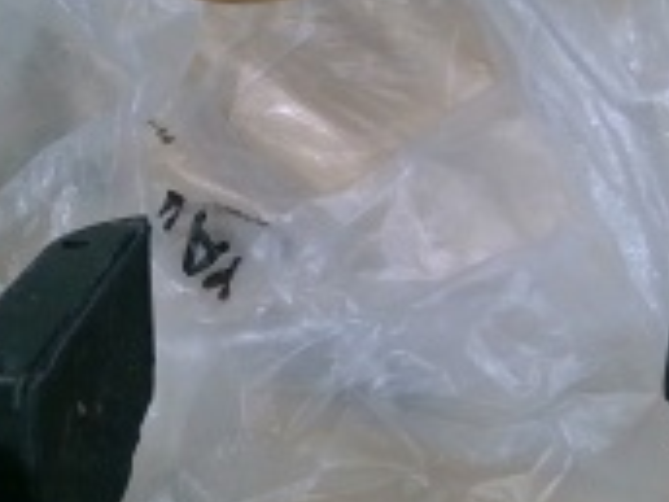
The spot at pixel [83, 410] is at a depth of 7.5 cm.
Along the camera's viewing axis, the spot at pixel [387, 270] is 18.4 cm out.
Comparing the spot at pixel [608, 375] and the spot at pixel [211, 114], the more distant object is the spot at pixel [211, 114].
